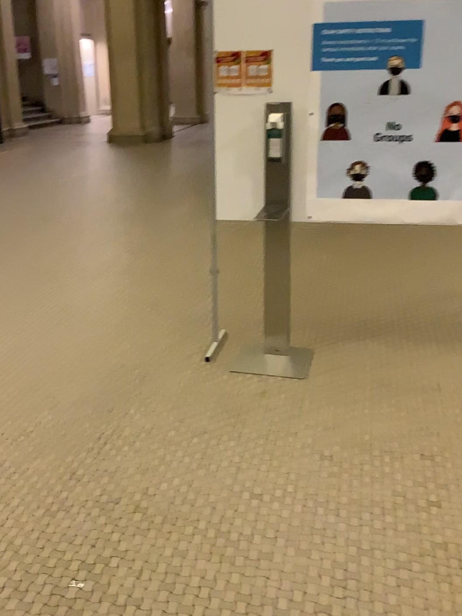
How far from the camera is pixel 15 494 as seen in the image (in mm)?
2590

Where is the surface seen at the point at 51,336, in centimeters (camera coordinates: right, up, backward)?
(-105, -17, -406)

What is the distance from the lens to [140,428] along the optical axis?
307 cm

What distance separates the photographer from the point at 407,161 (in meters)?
3.42

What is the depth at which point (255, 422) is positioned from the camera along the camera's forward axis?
312 cm

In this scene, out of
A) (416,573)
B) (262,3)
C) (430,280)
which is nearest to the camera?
(416,573)

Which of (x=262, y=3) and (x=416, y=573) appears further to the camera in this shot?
(x=262, y=3)

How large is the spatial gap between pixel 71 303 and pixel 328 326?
168 centimetres

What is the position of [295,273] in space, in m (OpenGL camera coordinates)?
(0.45, 0.24, -4.86)

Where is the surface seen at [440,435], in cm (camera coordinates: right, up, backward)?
(88, -53, -299)

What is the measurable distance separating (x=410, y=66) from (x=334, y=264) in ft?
6.21

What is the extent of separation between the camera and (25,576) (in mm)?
2183

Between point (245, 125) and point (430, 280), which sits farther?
point (430, 280)

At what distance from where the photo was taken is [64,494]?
8.50ft

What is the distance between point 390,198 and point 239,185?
0.77 metres

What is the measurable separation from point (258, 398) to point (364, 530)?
1026 mm

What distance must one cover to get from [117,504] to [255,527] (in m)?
0.51

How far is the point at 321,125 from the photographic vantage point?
344 cm

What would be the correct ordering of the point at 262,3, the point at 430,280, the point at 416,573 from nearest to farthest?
the point at 416,573, the point at 262,3, the point at 430,280

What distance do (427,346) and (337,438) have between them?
3.84 feet

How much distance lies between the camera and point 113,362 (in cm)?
371

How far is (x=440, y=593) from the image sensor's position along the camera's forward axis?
2124 millimetres
